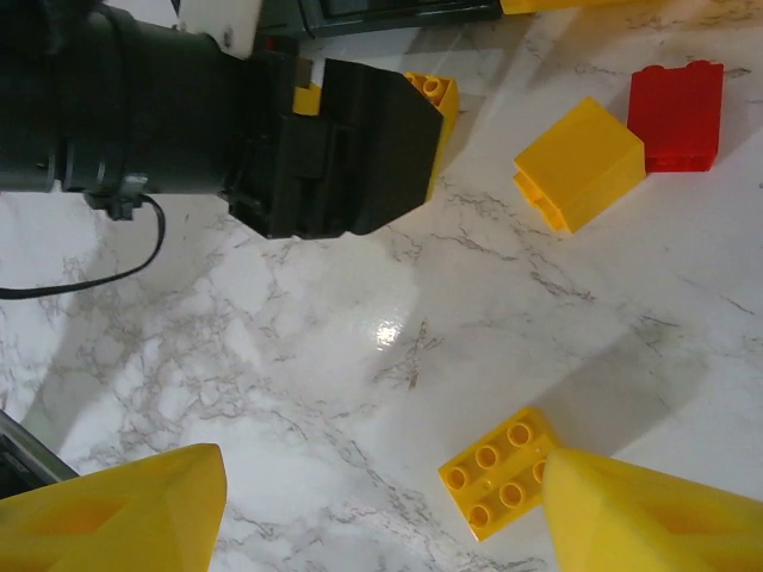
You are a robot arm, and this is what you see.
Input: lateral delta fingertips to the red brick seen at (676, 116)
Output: right 114 mm
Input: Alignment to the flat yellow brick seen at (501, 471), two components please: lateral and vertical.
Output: right 46 mm / down 71 mm
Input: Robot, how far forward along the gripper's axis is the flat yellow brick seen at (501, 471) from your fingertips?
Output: about 69 mm
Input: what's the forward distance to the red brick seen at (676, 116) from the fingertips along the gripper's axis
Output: about 126 mm
